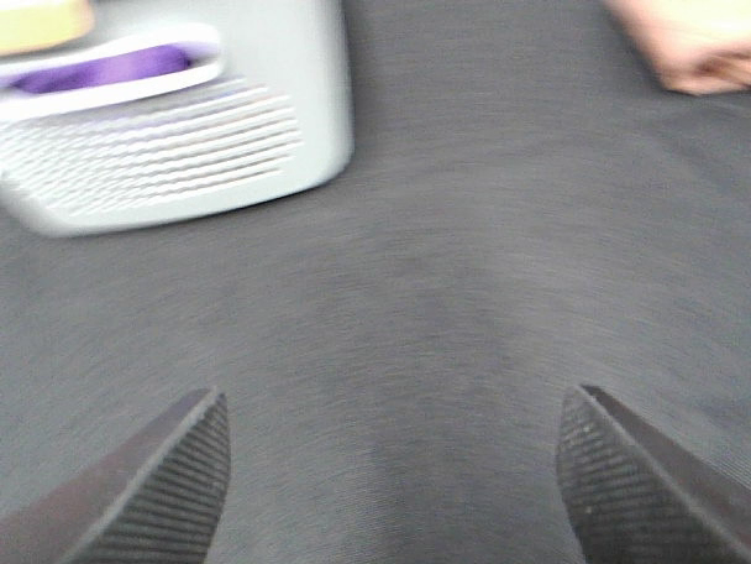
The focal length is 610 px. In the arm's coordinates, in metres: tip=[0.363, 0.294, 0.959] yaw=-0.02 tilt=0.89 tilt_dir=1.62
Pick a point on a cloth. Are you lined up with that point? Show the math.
Cloth: pixel (707, 46)
Spot straight below the gripper: (419, 552)
Offset right in the image ≈ 0.213 m
Offset up in the image ≈ 0.330 m
Image right, in the arm's axes = (cos(yaw), sin(yaw)) = (cos(-0.02), sin(-0.02)) = (1.000, -0.020)
Image up, in the arm's axes = (-sin(yaw), cos(yaw)) = (0.020, 1.000)
Move = offset right · image right + offset up · image up = 0.213 · (1.000, -0.020) + 0.330 · (0.020, 1.000) = (0.220, 0.326) m
Target = tip + move = (0.363, 0.294) + (0.220, 0.326) = (0.583, 0.620) m
Length of the move = √(0.220² + 0.326²) = 0.393 m
Lined up (within 0.02 m)? 0.393 ≥ 0.02, so no
